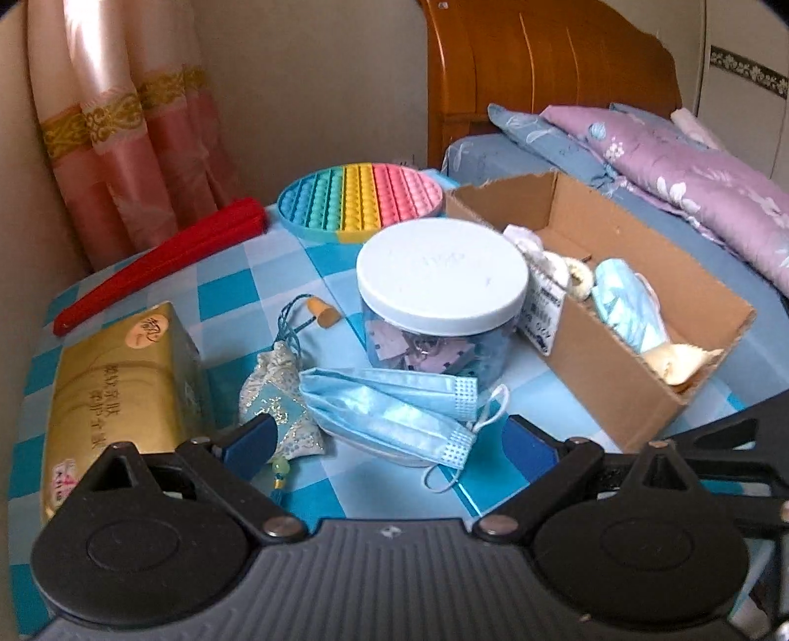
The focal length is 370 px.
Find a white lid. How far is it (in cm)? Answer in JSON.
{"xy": [437, 276], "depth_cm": 19.3}
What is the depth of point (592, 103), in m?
1.097
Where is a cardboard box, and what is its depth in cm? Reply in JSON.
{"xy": [576, 223], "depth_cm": 31.4}
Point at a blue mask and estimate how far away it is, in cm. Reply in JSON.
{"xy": [401, 417], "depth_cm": 15.3}
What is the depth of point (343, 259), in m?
0.333
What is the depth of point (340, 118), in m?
0.996
